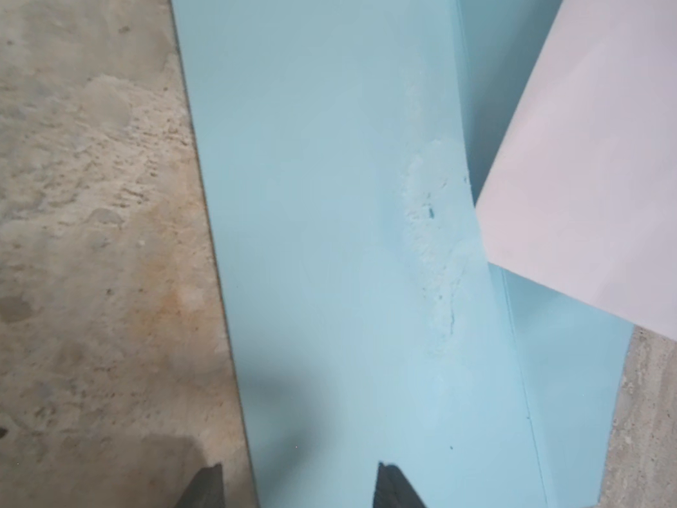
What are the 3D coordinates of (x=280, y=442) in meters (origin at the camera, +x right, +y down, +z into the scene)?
(-0.015, 0.044, 0.108)

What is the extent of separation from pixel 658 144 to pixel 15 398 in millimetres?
186

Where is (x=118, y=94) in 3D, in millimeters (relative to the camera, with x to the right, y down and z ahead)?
(-49, -33, 91)

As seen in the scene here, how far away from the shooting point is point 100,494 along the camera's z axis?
0.08 metres

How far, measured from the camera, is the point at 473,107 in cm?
16.2

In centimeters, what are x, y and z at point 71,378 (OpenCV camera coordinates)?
(-5.4, 2.3, 8.2)

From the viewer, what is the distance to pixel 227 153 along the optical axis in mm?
104

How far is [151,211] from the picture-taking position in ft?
0.31

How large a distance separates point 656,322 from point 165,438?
16.0 cm

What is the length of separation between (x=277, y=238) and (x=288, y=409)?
4.1cm

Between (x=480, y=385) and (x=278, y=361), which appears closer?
(x=278, y=361)

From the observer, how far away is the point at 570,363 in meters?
0.19

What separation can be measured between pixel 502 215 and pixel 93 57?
13.3cm

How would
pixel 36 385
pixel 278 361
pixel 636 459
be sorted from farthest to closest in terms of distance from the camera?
pixel 636 459, pixel 278 361, pixel 36 385

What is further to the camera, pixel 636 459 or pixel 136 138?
pixel 636 459

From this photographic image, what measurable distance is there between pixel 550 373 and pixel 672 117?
0.09 m

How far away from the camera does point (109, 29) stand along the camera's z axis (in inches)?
3.55

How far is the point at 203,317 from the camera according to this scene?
0.10 meters

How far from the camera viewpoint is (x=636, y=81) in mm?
144

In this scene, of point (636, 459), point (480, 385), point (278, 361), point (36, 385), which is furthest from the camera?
point (636, 459)

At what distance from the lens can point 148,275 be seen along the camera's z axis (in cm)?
9.2

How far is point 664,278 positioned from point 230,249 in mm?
145
